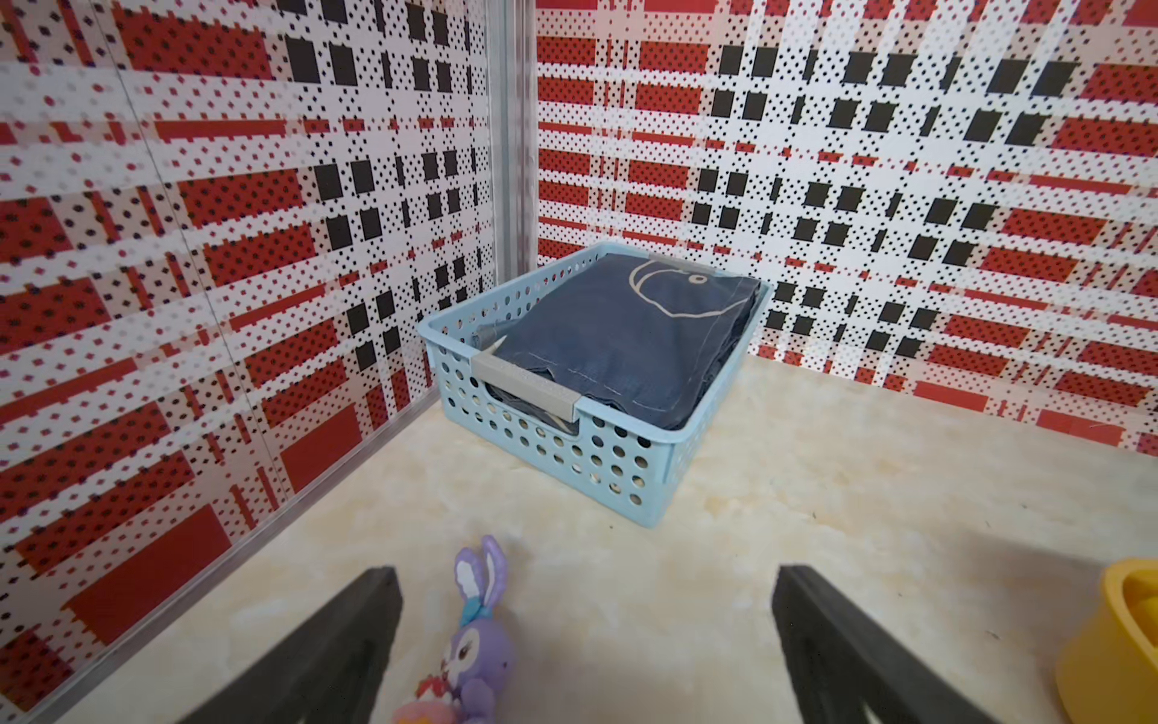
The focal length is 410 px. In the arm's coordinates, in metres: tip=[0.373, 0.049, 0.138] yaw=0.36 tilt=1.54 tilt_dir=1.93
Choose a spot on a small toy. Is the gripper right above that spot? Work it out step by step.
Small toy: at (456, 697)
Going straight down, the gripper lands: below the image
Gap right in the image ≈ -0.044 m
Gap up in the image ≈ 0.021 m
Image right, in the arm's axes = (cos(yaw), sin(yaw)) = (cos(0.36), sin(0.36)) = (0.936, 0.352)
Image up, in the arm's axes = (-sin(yaw), cos(yaw)) = (-0.352, 0.936)
Move = gap right · image right + gap up · image up = -0.044 · (0.936, 0.352) + 0.021 · (-0.352, 0.936) = (-0.049, 0.004) m
Goal = tip + move = (0.373, 0.049) + (-0.049, 0.004) = (0.324, 0.053) m
Distance to move = √((-0.049)² + 0.004²) = 0.049 m
Lined up (within 0.02 m)? 0.049 ≥ 0.02, so no
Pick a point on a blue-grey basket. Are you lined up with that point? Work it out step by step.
Blue-grey basket: at (625, 461)
Going straight down, the gripper lands: below the image
Gap right in the image ≈ 0.030 m
Gap up in the image ≈ 0.126 m
Image right, in the arm's axes = (cos(yaw), sin(yaw)) = (cos(0.36), sin(0.36)) = (0.936, 0.352)
Image up, in the arm's axes = (-sin(yaw), cos(yaw)) = (-0.352, 0.936)
Move = gap right · image right + gap up · image up = 0.030 · (0.936, 0.352) + 0.126 · (-0.352, 0.936) = (-0.016, 0.128) m
Goal = tip + move = (0.373, 0.049) + (-0.016, 0.128) = (0.357, 0.177) m
Distance to move = √((-0.016)² + 0.128²) = 0.129 m
Lined up (within 0.02 m)? 0.129 ≥ 0.02, so no
